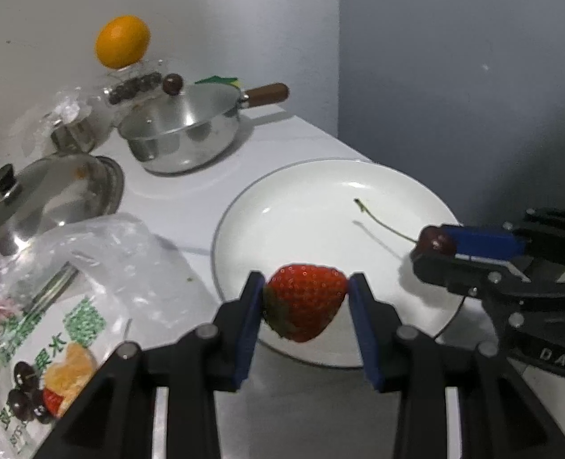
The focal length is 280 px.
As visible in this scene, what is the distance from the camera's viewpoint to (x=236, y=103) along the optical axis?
0.300m

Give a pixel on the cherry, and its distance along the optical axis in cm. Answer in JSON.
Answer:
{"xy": [436, 240], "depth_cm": 13.6}

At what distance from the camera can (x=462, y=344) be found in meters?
0.149

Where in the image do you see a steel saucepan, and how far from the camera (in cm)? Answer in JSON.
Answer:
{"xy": [182, 137], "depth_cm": 27.1}

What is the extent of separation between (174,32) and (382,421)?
0.671 meters

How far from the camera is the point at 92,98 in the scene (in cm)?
37.8

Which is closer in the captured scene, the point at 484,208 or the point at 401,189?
the point at 401,189

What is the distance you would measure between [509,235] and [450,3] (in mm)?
333

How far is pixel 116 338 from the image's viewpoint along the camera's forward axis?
174 millimetres

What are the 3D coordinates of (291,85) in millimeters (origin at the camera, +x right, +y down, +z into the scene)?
(18, -384, 660)

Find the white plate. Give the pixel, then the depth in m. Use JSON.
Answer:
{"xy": [306, 200], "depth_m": 0.244}

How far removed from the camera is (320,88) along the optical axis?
0.710m

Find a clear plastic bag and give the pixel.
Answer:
(51, 281)

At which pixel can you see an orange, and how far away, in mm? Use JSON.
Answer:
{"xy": [123, 41], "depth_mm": 284}

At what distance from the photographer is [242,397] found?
146 mm

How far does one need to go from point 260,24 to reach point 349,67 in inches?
10.30

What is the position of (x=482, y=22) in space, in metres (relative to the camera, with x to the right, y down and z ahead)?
(0.246, -0.258, 0.197)

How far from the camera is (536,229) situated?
106mm

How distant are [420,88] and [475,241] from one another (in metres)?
0.324

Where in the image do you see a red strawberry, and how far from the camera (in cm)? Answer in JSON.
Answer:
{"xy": [304, 301], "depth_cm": 10.0}

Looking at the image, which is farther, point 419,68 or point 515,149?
point 419,68

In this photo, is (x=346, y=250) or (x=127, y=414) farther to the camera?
(x=346, y=250)

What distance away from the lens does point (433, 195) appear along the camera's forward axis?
203 millimetres
